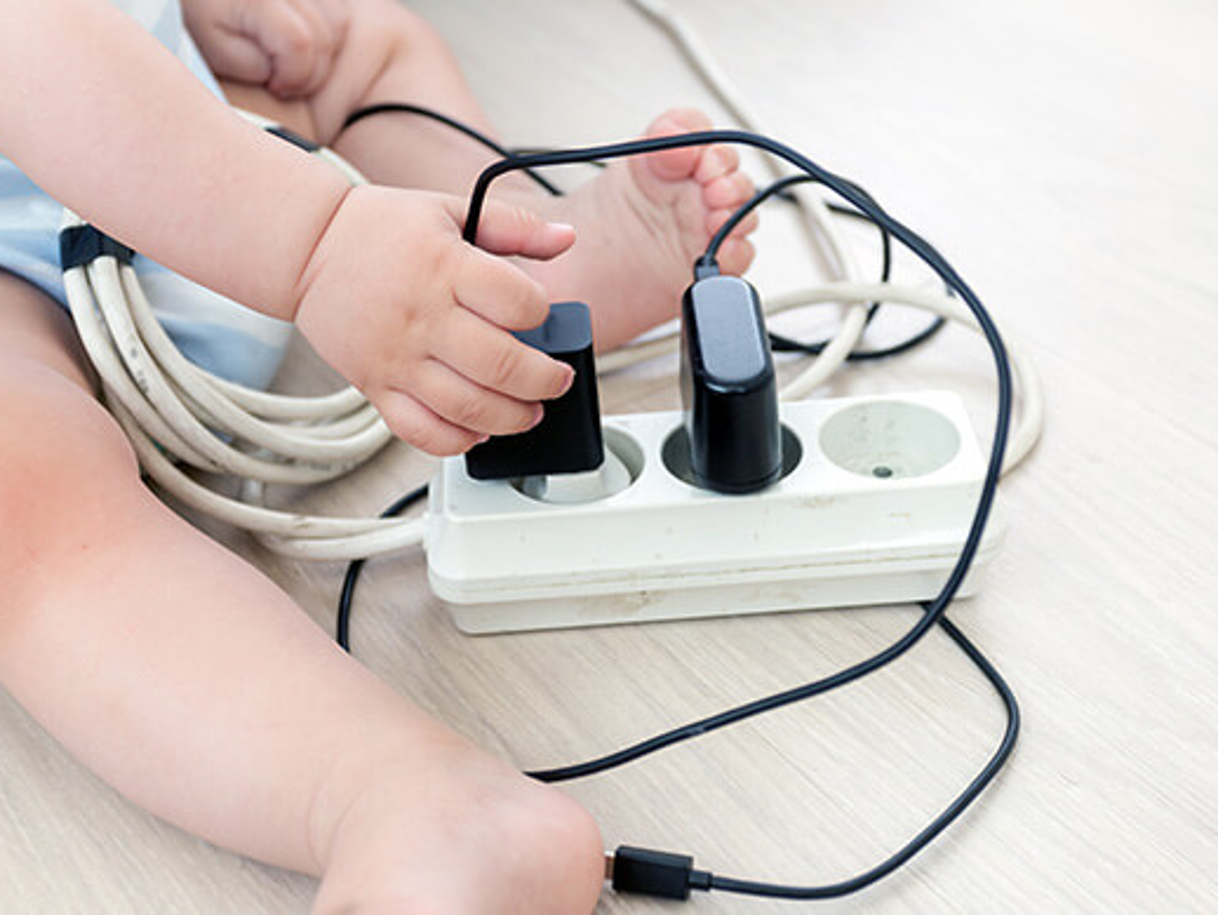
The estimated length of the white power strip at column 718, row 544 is 179 mm.
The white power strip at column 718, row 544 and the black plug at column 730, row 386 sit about 61 mm from each other.
